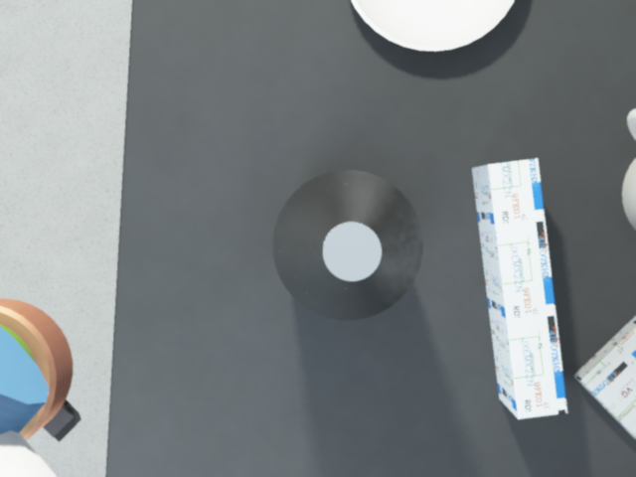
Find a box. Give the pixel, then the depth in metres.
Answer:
[520, 288], 0.782 metres

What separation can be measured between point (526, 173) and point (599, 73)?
13.8 centimetres

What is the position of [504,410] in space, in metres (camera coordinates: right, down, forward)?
(0.150, 0.138, 0.868)

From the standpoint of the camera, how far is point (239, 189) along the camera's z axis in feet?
2.827

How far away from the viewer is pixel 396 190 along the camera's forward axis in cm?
62.7

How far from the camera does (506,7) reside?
822 millimetres

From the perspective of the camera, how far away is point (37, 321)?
0.562m

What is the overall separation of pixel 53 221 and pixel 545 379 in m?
1.191

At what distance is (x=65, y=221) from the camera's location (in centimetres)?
180.1

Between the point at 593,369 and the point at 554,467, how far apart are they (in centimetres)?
9.1

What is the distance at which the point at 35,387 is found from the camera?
1.397ft

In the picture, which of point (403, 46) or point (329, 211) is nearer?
point (329, 211)

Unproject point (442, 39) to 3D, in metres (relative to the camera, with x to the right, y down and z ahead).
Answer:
(0.096, -0.154, 0.837)

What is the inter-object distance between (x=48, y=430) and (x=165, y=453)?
0.275 meters

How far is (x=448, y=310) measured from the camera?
2.839ft

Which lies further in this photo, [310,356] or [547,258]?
[310,356]

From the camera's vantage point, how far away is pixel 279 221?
24.67 inches

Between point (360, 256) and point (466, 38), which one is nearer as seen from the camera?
point (360, 256)
